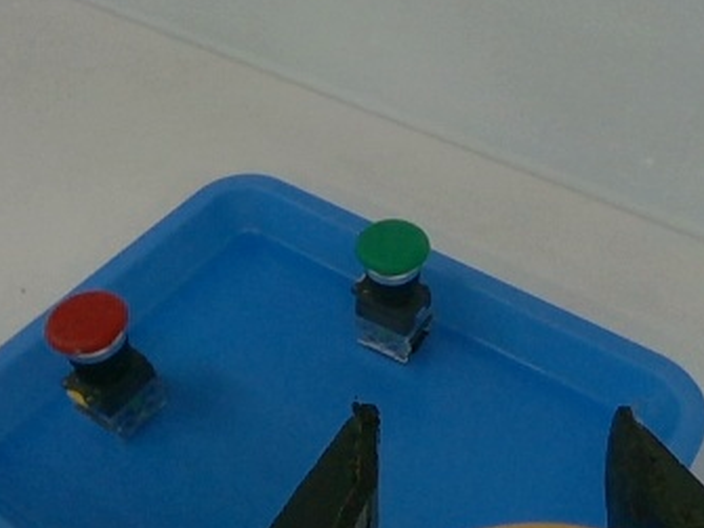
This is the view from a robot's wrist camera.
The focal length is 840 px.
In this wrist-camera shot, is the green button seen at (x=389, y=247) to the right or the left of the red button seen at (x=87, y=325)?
right
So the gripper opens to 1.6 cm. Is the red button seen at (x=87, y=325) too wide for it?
yes
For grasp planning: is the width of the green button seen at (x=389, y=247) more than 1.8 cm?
yes
